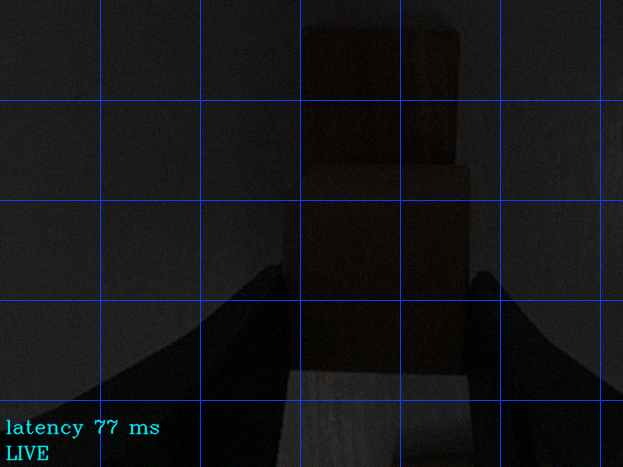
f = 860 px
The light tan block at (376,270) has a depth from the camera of 14 cm.
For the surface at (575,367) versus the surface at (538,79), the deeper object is the surface at (538,79).
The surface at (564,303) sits 18 cm from the camera.
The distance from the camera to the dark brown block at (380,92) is 16 cm.
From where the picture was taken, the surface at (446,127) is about 16 cm away.
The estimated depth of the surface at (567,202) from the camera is 17 cm.
